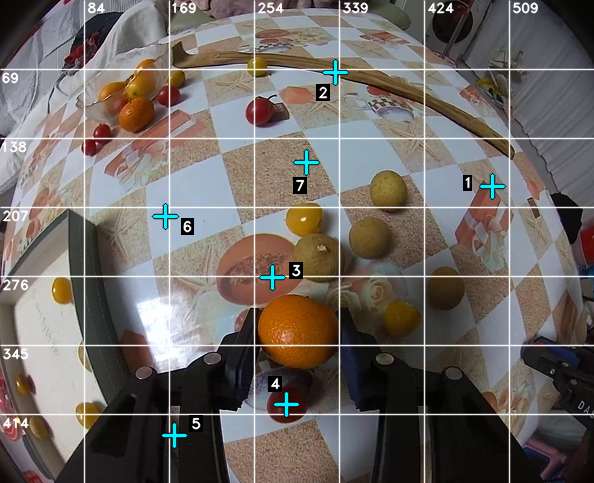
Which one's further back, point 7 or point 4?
point 7
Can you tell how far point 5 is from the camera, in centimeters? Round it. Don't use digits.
ten centimetres
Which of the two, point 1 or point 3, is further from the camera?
point 1
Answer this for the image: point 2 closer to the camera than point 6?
no
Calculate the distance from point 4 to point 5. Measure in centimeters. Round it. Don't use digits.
nine centimetres
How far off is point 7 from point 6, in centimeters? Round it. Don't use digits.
eleven centimetres
